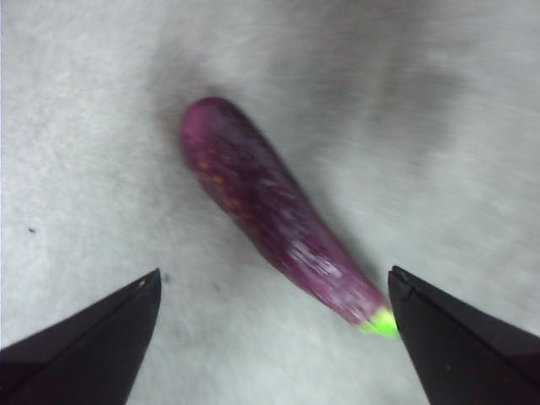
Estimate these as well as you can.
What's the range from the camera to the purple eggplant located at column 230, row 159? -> I'd estimate 18.5cm.
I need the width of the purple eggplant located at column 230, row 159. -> Close to 3.7cm.
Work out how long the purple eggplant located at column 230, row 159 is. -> around 15.6cm
